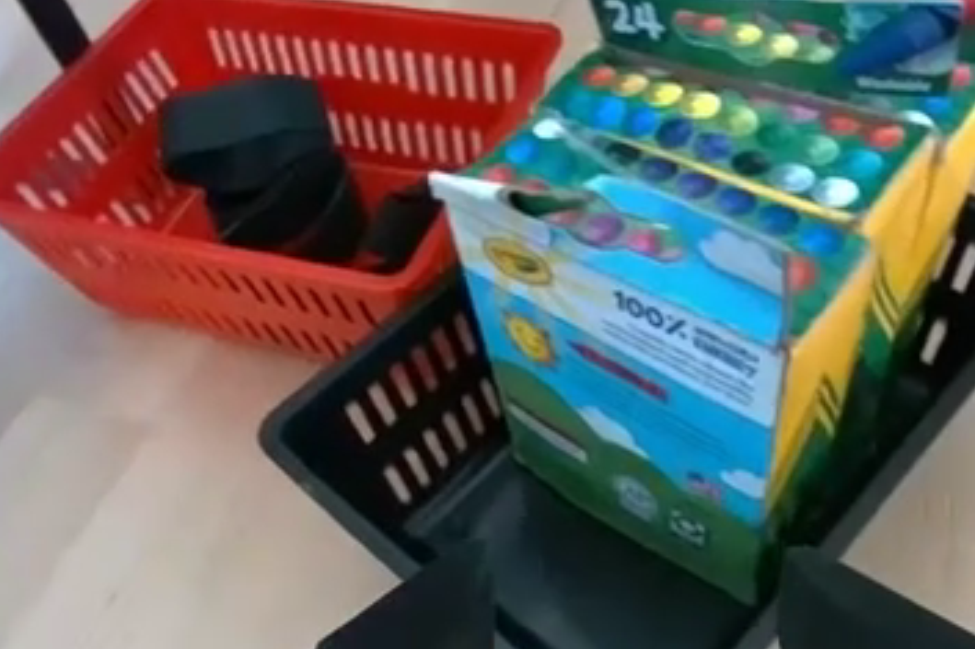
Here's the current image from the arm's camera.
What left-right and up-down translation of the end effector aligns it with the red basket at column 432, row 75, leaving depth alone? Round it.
5 cm left and 6 cm up to line up with the red basket.
